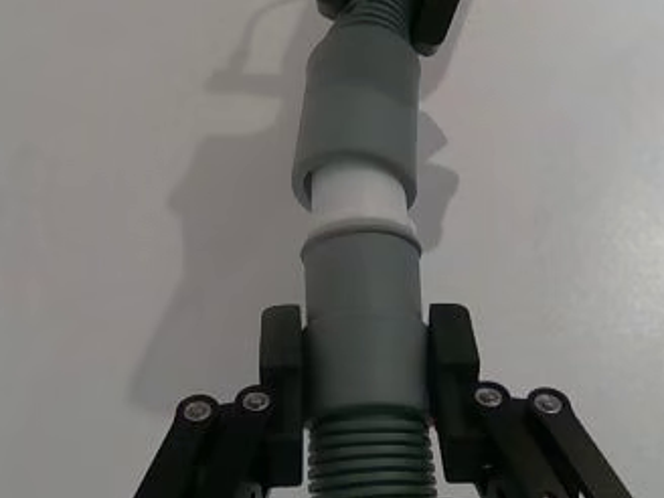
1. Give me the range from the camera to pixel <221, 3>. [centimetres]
34.3 centimetres.
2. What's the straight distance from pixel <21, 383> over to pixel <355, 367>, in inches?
5.4 inches.
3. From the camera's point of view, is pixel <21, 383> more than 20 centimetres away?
Yes.
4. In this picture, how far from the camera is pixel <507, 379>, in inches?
10.0 inches.
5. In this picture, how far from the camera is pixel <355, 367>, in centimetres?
16.1 centimetres.
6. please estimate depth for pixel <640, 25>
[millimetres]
330 millimetres.
